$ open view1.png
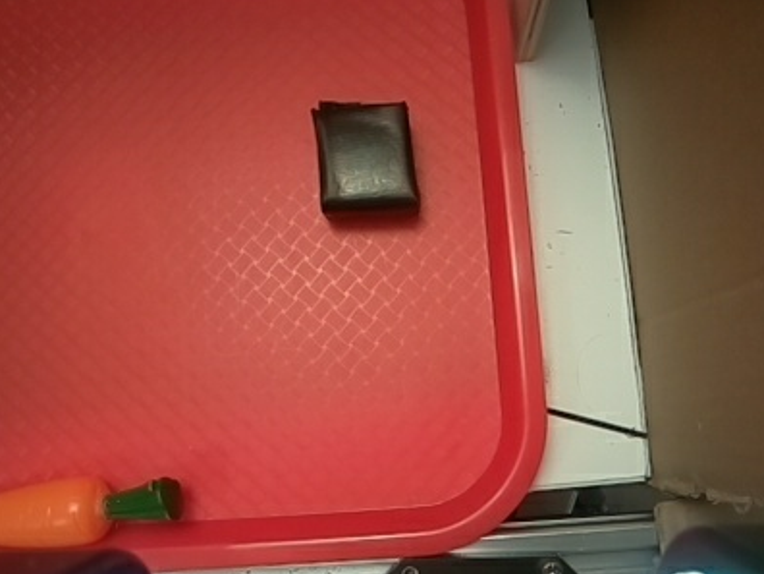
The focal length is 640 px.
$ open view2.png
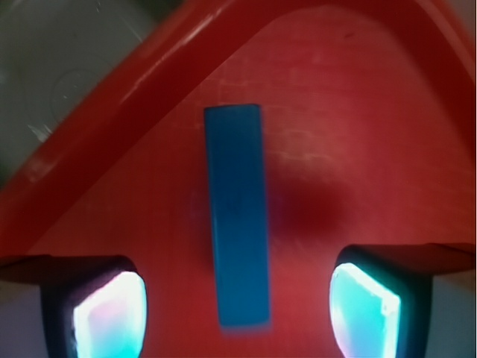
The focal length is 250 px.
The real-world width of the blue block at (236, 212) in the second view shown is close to 2.4 cm.
